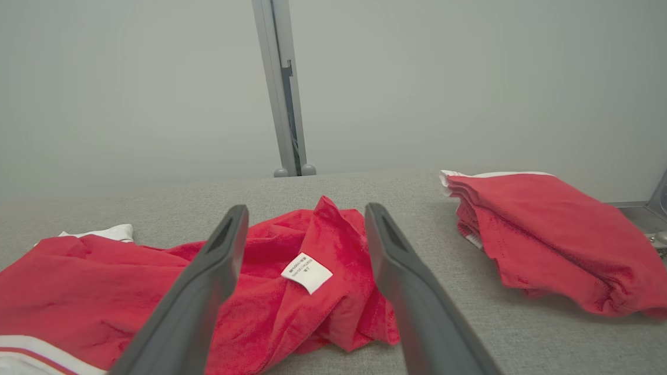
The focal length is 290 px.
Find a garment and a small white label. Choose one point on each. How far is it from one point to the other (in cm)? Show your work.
Garment: at (568, 249), depth ~ 22.2 cm
Small white label: at (304, 271), depth ~ 20.8 cm
Offset across the image ~ 20.9 cm
Depth offset = 22.2 - 20.8 = 1.4 cm
Distance = sqrt(offset across the image**2 + depth offset**2) = sqrt(20.9**2 + 1.4**2) = 20.9 cm
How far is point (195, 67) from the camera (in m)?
0.66
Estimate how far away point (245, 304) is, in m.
0.21
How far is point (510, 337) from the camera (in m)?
0.21
